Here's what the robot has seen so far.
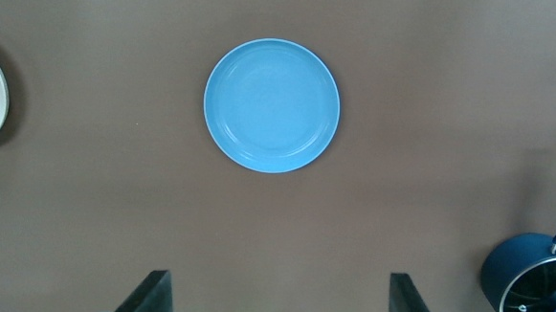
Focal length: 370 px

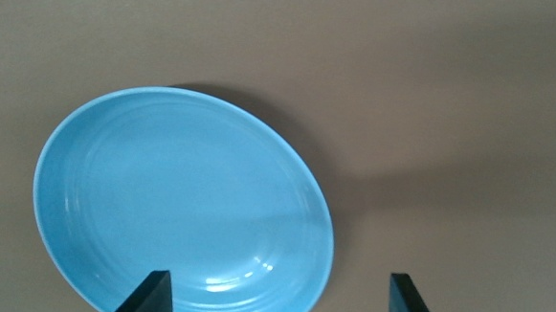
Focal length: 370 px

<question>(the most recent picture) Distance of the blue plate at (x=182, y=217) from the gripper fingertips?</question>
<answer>~12 centimeters</answer>
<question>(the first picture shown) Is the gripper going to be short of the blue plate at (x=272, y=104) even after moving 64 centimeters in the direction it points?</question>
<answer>no</answer>
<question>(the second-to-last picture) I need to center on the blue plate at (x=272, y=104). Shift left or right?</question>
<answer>left</answer>
